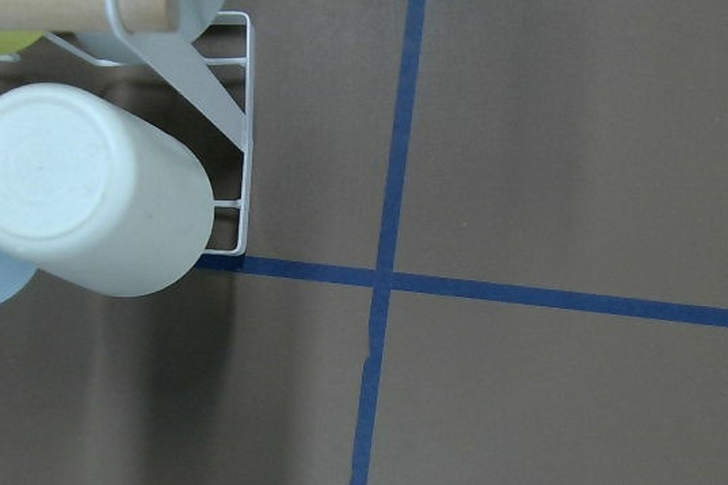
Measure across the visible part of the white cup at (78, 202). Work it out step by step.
Actual span ≈ 5.8 cm
Edges: (45, 270), (124, 111)
Span in pixels = √((124 - 45)² + (270 - 111)²) = 178 px
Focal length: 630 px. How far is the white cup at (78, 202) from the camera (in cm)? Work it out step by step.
Depth = focal length · actual span / span in pixels = 630 · 5.8 / 178 = 20.5 cm
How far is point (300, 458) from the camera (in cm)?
35.3
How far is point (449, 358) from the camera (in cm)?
34.9
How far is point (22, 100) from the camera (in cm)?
19.7
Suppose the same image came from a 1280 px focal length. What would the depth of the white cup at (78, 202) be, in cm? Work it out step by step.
Depth = focal length · actual span / span in pixels = 1280 · 5.8 / 178 = 41.7 cm
